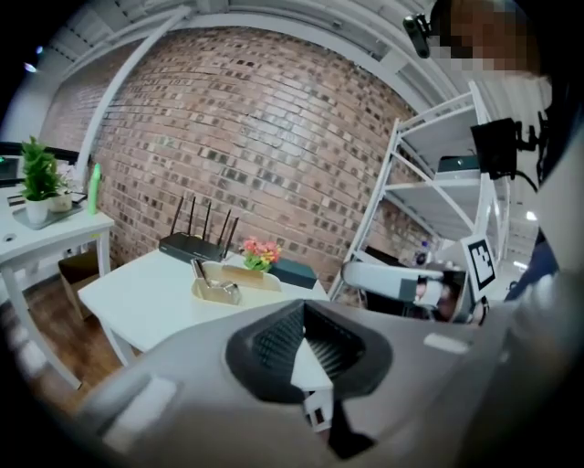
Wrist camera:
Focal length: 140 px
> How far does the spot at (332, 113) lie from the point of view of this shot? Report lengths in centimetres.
64.9 cm, roughly.
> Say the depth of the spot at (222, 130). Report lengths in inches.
Looks like 22.7 in.
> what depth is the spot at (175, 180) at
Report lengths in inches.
Maybe 22.9 in.
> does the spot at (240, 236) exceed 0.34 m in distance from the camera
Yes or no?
yes
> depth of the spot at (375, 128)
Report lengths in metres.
Looks like 0.703 m.
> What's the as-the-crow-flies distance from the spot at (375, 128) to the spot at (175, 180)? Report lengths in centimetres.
They're about 125.2 cm apart.
